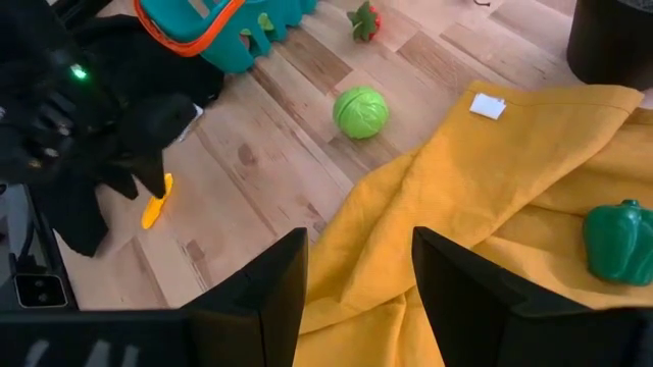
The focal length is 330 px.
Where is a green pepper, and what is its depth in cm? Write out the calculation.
Position in the image: (617, 225)
Edges: (617, 205), (617, 281)
Size in pixels = 281 − 205 = 76 px
True size ≈ 5.1 cm
Distance from the camera = focal length × true size / size in pixels = 330 × 5.1 / 76 = 22.1 cm
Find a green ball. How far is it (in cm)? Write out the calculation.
Position in the image: (361, 112)
Edges: (336, 125), (384, 101)
Size in pixels = √((384 − 336)² + (125 − 101)²) = 54 px
True size ≈ 4.9 cm
Distance from the camera = focal length × true size / size in pixels = 330 × 4.9 / 54 = 29.9 cm
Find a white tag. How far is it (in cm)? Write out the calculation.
Position in the image: (488, 106)
Edges: (473, 101), (502, 110)
Size in pixels = √((502 − 473)² + (110 − 101)²) = 30 px
True size ≈ 2.6 cm
Distance from the camera = focal length × true size / size in pixels = 330 × 2.6 / 30 = 28.6 cm
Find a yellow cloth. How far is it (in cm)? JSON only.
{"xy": [500, 185], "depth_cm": 26.3}
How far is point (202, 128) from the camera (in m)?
0.400
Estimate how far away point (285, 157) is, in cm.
35.4
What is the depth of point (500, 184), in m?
0.263
